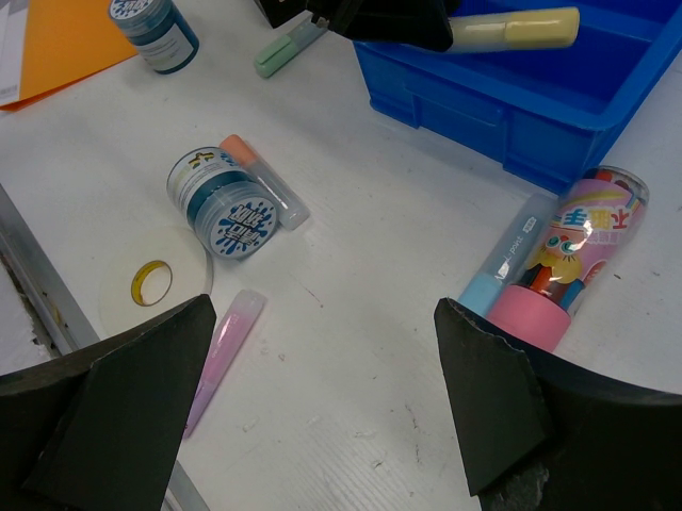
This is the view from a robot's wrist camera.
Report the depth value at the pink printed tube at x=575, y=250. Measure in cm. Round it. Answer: 24 centimetres
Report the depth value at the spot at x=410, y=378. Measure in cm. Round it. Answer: 28 centimetres
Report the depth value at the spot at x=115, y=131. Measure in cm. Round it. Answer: 46 centimetres
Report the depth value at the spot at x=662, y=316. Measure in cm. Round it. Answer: 25 centimetres
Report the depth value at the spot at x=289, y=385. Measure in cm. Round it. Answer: 30 centimetres
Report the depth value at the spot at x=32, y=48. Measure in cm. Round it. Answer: 57 centimetres
